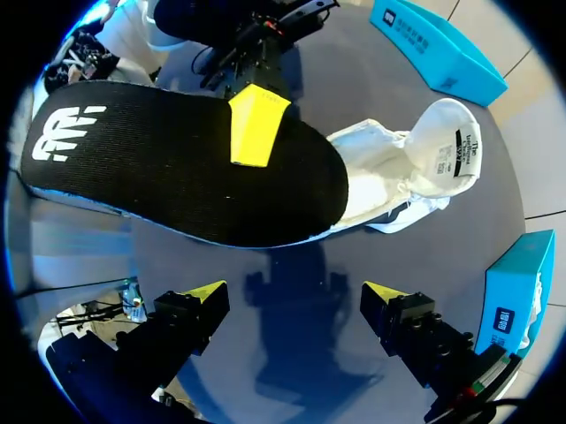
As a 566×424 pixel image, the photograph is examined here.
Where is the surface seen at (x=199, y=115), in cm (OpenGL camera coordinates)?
(-4.5, 4.8, -6.9)

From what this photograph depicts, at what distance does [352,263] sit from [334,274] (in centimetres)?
2.6

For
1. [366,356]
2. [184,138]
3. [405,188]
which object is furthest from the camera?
[366,356]

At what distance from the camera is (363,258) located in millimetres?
224

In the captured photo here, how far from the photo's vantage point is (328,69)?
26.3 cm

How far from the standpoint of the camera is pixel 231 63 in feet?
0.30

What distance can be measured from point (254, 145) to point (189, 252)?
213mm

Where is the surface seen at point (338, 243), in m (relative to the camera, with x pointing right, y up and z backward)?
(0.054, -0.033, -0.227)

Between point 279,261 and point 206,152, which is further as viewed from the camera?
point 279,261

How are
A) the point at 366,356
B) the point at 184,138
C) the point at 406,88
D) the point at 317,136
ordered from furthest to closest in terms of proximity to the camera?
the point at 406,88 → the point at 366,356 → the point at 317,136 → the point at 184,138

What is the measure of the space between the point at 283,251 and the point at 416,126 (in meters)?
0.20

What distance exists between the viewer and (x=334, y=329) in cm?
21.4

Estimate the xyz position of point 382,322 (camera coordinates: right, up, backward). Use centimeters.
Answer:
(4.2, -5.1, -7.3)

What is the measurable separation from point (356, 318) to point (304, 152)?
0.22 m

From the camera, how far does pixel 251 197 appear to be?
0.291 ft

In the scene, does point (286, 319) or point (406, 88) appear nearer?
point (286, 319)

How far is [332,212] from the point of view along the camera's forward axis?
0.12 metres

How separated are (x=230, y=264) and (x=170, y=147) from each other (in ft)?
0.62

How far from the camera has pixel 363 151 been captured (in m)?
0.16

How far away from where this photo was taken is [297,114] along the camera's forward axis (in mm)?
250

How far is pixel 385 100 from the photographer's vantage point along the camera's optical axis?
25.3 centimetres

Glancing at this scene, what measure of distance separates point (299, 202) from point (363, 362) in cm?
27.1

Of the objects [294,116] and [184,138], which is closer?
[184,138]
